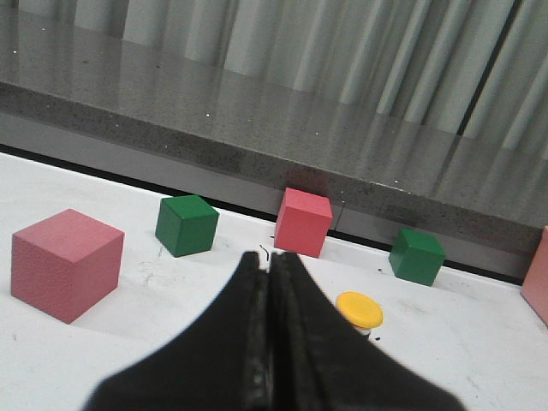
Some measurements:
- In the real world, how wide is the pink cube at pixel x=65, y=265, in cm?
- roughly 9.4 cm
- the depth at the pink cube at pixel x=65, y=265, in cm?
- roughly 31.7 cm
